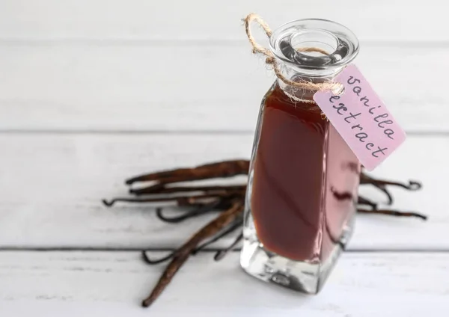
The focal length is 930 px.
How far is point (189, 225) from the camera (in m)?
0.450
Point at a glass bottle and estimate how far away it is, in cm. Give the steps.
Location: (301, 165)
Edges: (292, 288), (312, 19)
Apparent size = √((312 - 292)² + (288 - 19)²) = 270 px
Real size ≈ 11.5 cm
Distance from the camera = focal length × real size / apparent size = 930 × 11.5 / 270 = 39.6 cm
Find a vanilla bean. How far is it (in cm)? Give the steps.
Location: (196, 172)
Edges: (126, 181), (248, 166)
Apparent size = √((248 - 126)² + (181 - 166)²) = 123 px
Real size ≈ 6.1 cm
Distance from the camera = focal length × real size / apparent size = 930 × 6.1 / 123 = 46.1 cm
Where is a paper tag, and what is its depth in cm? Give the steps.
Location: (361, 118)
Edges: (335, 78), (386, 157)
Apparent size = √((386 - 335)² + (157 - 78)²) = 94 px
Real size ≈ 3.8 cm
Distance from the camera = focal length × real size / apparent size = 930 × 3.8 / 94 = 37.6 cm
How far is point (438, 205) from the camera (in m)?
0.462
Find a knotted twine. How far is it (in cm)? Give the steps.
Location: (275, 66)
Edges: (243, 20), (337, 93)
Apparent size = √((337 - 243)² + (93 - 20)²) = 119 px
Real size ≈ 4.9 cm
Distance from the camera = focal length × real size / apparent size = 930 × 4.9 / 119 = 38.3 cm
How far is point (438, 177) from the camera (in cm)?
47.8
